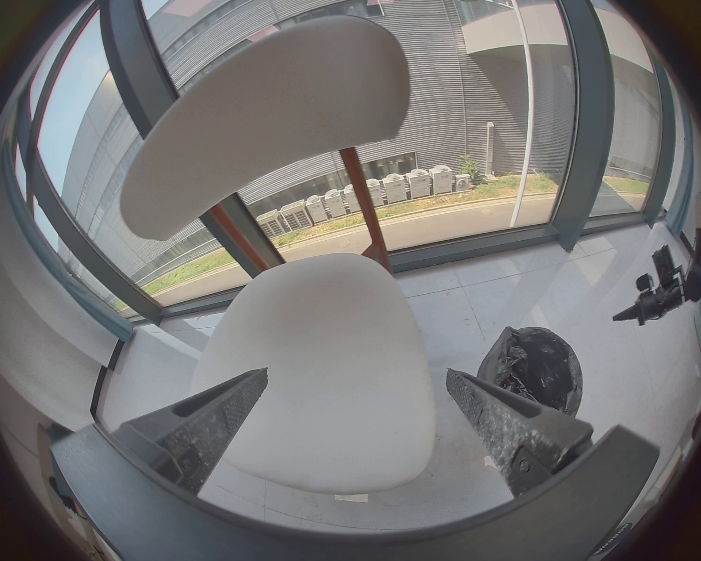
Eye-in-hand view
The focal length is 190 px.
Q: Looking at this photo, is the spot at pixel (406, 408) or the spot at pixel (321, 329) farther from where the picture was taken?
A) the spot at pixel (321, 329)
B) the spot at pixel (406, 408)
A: A) the spot at pixel (321, 329)
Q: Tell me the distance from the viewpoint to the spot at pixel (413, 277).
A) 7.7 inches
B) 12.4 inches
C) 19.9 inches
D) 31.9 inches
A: D) 31.9 inches
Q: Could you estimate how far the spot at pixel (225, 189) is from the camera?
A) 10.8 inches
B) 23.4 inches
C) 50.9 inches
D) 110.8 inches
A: A) 10.8 inches
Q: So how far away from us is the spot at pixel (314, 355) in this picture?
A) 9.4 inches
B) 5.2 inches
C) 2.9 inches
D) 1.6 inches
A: A) 9.4 inches
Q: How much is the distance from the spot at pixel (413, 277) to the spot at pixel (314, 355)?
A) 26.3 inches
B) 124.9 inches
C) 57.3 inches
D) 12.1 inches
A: A) 26.3 inches
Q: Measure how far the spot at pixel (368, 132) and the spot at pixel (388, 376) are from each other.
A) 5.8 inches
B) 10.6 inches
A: B) 10.6 inches
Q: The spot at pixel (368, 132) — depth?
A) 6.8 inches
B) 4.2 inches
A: A) 6.8 inches
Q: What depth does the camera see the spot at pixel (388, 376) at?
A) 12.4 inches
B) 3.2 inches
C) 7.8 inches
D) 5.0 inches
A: C) 7.8 inches
